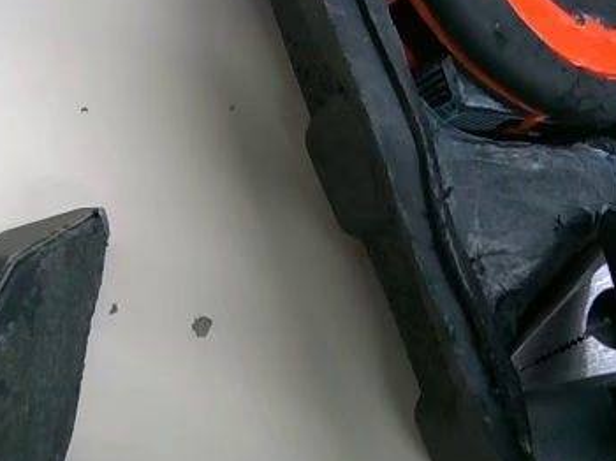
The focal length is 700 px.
> distance from camera to the surface at (291, 416)?
From the look of it, the surface at (291, 416) is 0.103m from the camera.
> Could you estimate how far the surface at (280, 102) is from the camera?
In camera coordinates, the surface at (280, 102) has a depth of 0.112m.
> Distance of the surface at (280, 102) relative to the surface at (291, 416)?
The real-world distance between the surface at (291, 416) and the surface at (280, 102) is approximately 0.049m.
> Tell me the distance from the viewpoint to the surface at (377, 359).
The distance between the lens and the surface at (377, 359) is 0.109m.
> Say the depth of the surface at (476, 4).
Seen from the camera, the surface at (476, 4) lies at a depth of 0.091m.
> Find the depth of the surface at (141, 321).
Seen from the camera, the surface at (141, 321) lies at a depth of 0.100m.
> Tell me the distance from the viewpoint to the surface at (358, 454).
The surface at (358, 454) has a depth from the camera of 0.105m.
> I want to know how far the surface at (463, 398) is from the camera.
The range from the camera to the surface at (463, 398) is 0.086m.
